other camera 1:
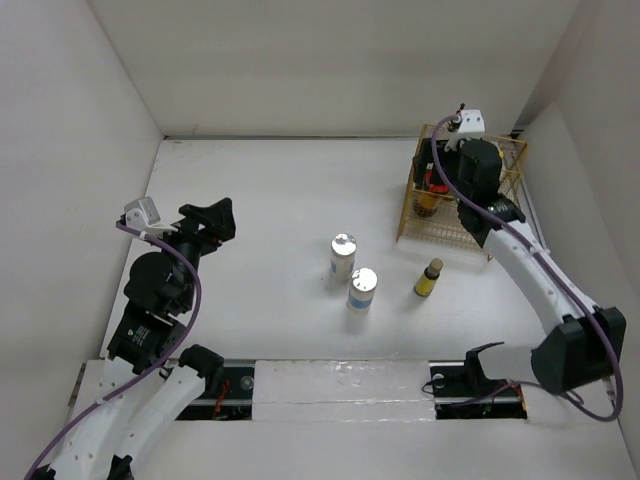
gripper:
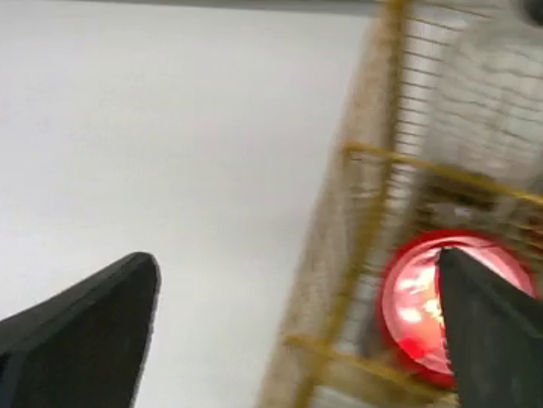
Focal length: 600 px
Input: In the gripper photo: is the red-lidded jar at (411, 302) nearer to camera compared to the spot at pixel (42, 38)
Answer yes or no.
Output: yes
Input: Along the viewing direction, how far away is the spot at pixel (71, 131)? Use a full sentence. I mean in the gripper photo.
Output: The spot at pixel (71, 131) has a depth from the camera of 50.8 cm.
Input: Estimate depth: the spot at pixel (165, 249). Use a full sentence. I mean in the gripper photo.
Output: The picture puts the spot at pixel (165, 249) at a depth of 45.3 cm.
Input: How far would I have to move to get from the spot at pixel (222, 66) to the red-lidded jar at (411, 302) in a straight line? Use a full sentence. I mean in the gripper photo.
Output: distance from the spot at pixel (222, 66) to the red-lidded jar at (411, 302) is roughly 33.1 cm
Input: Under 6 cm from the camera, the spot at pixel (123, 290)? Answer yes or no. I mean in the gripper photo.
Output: no
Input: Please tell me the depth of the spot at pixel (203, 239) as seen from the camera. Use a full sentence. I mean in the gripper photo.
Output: In camera coordinates, the spot at pixel (203, 239) has a depth of 45.2 cm.
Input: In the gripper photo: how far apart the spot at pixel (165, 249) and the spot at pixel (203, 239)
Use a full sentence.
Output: Between the spot at pixel (165, 249) and the spot at pixel (203, 239), the distance is 2.9 cm.
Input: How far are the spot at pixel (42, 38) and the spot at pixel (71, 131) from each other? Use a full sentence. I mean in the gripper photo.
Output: From the spot at pixel (42, 38) to the spot at pixel (71, 131) it is 11.1 cm.
